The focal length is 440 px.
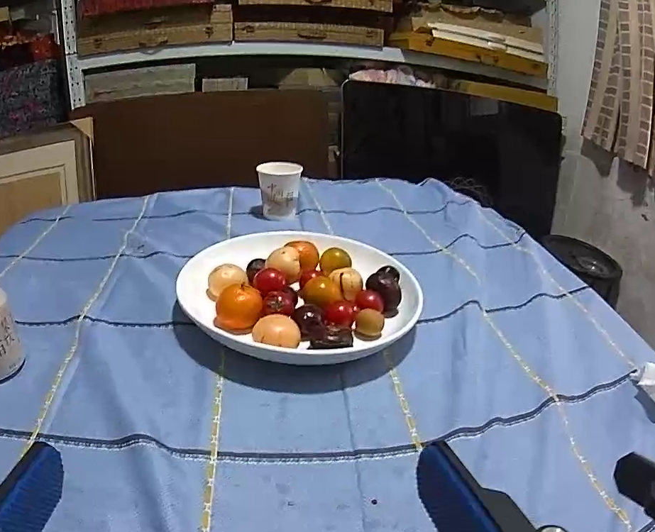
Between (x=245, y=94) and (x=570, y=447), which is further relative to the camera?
(x=245, y=94)

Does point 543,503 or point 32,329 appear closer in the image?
point 543,503

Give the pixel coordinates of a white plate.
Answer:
(407,312)

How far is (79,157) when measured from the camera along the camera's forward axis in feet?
4.15

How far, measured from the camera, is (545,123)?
160.4 cm

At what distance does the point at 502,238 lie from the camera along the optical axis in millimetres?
698

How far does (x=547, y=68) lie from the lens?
62.36 inches

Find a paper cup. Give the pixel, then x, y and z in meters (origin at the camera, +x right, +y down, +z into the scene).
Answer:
(277,190), at (-0.075, -0.119, 0.675)

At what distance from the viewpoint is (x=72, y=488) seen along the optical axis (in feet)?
0.77

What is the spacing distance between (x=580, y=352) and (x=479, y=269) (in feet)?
0.61

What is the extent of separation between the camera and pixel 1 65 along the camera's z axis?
1188 mm

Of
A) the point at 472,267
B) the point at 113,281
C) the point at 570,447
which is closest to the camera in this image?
the point at 570,447

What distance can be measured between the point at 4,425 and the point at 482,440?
15.72 inches

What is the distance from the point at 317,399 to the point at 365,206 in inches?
19.24

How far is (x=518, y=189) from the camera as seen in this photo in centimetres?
169.0

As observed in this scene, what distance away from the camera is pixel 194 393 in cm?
34.1

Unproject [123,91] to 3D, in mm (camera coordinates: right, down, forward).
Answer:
(-676, -639, 1326)

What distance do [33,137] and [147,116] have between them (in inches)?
16.14

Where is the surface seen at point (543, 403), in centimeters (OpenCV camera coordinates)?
(20.7, 11.7, 35.8)
